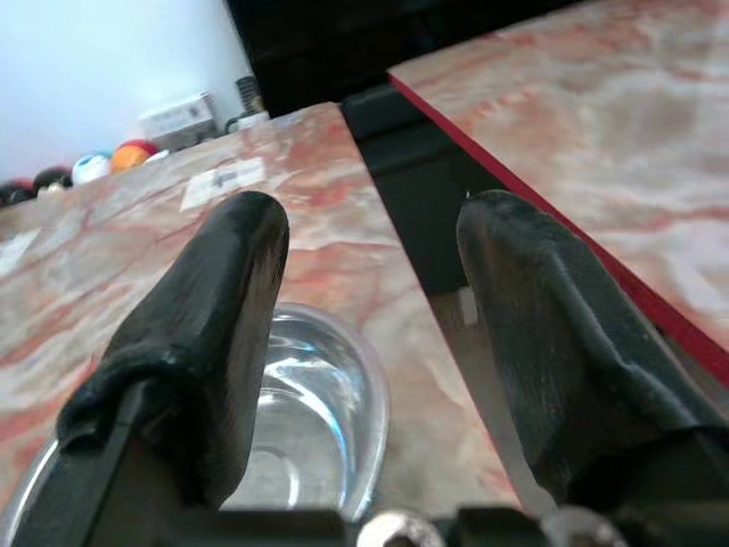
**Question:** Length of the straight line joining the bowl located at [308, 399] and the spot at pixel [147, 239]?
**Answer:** roughly 32.6 cm

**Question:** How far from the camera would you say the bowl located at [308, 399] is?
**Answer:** roughly 21.8 cm

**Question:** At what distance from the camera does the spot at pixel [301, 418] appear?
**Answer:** roughly 21.2 cm

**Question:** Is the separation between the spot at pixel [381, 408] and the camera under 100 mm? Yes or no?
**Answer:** no

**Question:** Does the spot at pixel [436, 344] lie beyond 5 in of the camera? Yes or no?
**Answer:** yes

